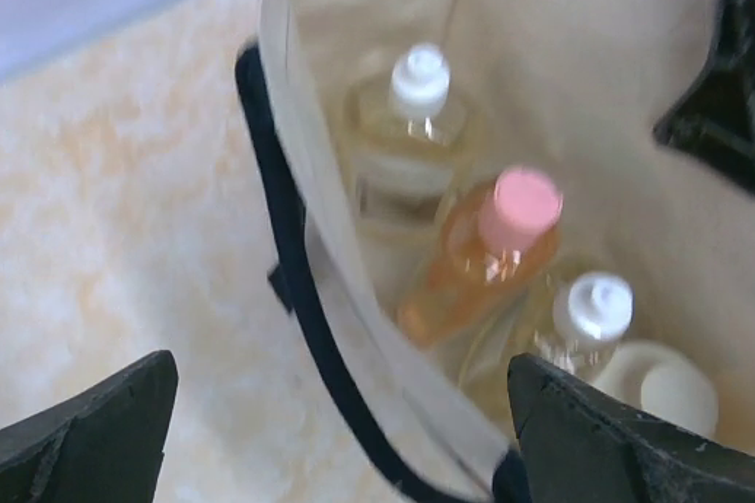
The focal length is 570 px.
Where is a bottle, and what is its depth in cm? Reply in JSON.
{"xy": [499, 238], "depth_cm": 27.0}
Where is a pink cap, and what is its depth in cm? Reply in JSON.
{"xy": [525, 206], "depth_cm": 25.0}
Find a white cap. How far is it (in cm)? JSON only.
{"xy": [421, 75], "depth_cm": 28.6}
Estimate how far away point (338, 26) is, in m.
0.300
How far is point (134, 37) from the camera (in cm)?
51.8
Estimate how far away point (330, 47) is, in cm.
31.0
